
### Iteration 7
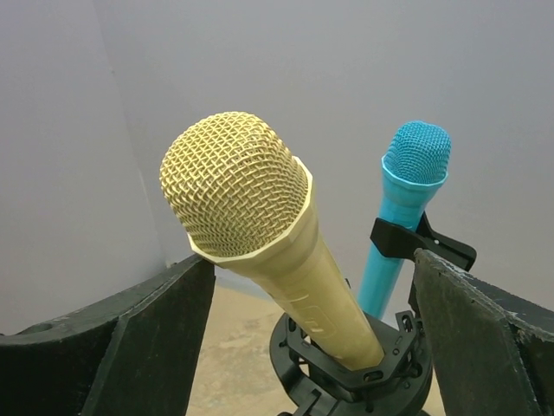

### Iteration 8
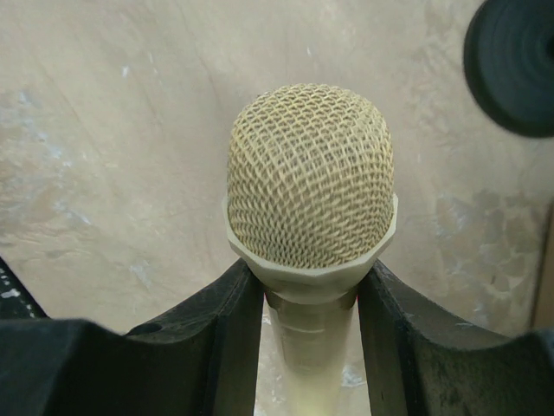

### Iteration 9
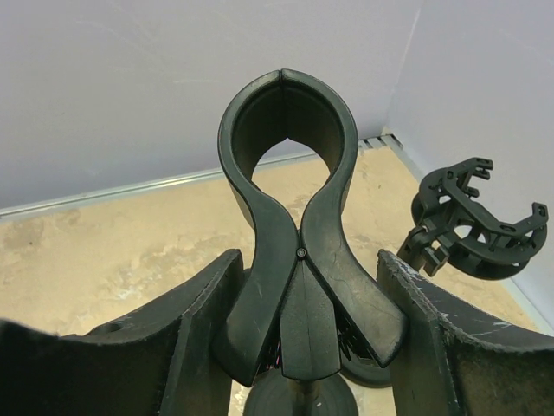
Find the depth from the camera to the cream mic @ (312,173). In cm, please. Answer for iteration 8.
Roughly 8.7 cm.
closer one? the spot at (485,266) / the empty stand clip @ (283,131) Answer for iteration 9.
The empty stand clip @ (283,131).
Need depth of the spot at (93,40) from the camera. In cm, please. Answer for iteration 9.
Roughly 45.6 cm.
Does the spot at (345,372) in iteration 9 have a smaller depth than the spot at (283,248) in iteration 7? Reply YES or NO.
NO.
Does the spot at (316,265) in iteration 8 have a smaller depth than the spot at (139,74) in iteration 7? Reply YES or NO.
YES.
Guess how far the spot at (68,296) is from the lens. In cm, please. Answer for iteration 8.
Roughly 26.9 cm.
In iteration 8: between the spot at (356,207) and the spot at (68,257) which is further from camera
The spot at (68,257).
